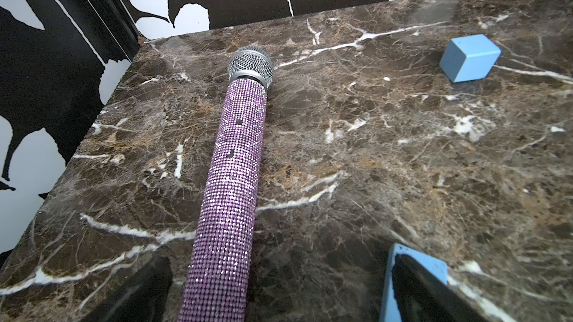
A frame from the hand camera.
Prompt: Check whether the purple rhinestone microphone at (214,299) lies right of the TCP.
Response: No.

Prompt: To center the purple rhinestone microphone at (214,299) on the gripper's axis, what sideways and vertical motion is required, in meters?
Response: Left: 0.03 meters, down: 0.04 meters.

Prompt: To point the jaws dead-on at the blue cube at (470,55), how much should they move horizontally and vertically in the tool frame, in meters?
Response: Right: 0.18 meters, up: 0.06 meters.

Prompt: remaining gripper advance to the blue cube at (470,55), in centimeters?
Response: ~15 centimeters.

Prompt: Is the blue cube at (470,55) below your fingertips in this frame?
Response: No.

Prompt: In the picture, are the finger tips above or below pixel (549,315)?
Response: Above.

